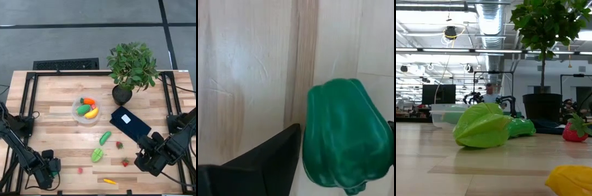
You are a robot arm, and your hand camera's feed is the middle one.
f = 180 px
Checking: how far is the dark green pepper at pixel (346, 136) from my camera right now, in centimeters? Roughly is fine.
Around 8 centimeters.
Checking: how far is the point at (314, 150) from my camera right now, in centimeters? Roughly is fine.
Around 8 centimeters.
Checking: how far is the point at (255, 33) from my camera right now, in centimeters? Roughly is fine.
Around 11 centimeters.
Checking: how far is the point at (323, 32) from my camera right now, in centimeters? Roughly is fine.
Around 11 centimeters.
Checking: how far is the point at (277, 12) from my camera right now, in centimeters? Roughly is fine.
Around 11 centimeters.
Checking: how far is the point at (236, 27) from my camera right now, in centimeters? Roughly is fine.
Around 11 centimeters.
